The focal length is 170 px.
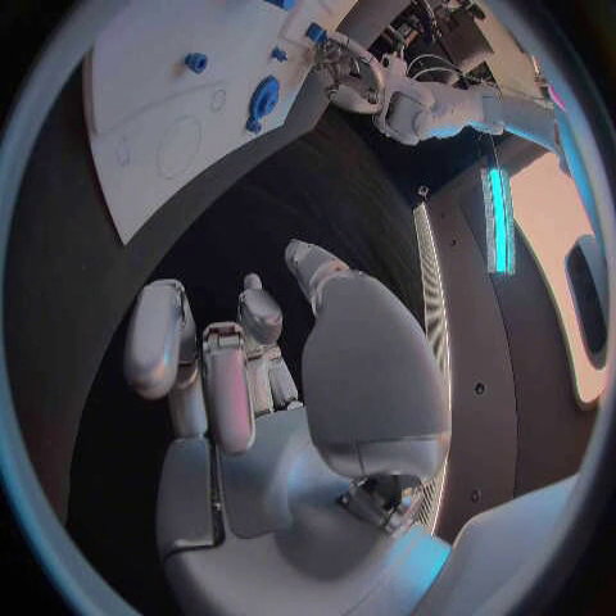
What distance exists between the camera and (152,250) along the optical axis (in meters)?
0.19

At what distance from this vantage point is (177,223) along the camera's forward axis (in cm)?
22.8

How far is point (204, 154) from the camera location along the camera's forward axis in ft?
0.58

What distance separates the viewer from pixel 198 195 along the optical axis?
24.0cm

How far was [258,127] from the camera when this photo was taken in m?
0.21

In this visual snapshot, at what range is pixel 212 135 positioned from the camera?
0.16 m

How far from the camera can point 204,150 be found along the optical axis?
0.562 ft

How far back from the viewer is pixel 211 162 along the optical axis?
202 mm

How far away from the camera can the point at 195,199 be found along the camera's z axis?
0.787ft
